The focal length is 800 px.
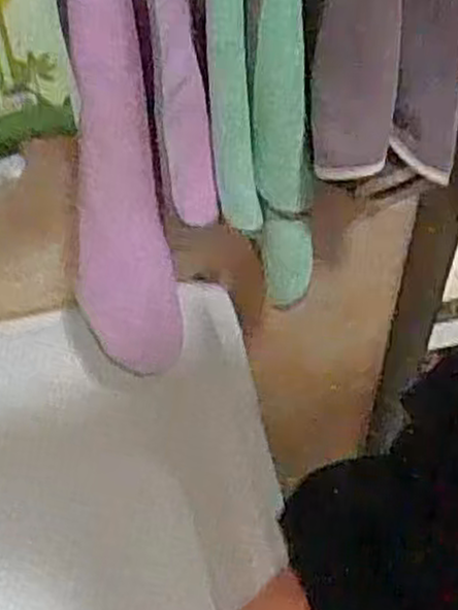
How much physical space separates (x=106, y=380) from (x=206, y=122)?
0.262 metres

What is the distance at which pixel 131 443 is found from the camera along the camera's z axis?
65.5cm

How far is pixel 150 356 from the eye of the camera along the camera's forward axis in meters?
0.580

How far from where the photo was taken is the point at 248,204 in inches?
20.82

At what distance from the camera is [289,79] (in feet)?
1.619

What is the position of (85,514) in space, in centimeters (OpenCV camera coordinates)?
(-11.9, 17.2, 66.1)

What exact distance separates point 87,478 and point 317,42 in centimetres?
38.8

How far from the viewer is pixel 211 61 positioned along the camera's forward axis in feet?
1.562

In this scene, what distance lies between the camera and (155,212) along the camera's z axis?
0.506m

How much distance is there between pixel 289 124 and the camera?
1.667ft

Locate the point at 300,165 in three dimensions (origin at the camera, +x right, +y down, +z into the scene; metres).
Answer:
(0.046, -0.091, 0.521)

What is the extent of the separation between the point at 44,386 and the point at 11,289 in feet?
0.281

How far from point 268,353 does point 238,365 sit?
218mm

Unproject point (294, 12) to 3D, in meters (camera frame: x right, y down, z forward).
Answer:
(0.038, -0.171, 0.467)

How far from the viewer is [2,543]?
2.157ft

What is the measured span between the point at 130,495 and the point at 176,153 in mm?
307

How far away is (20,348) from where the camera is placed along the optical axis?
26.57 inches
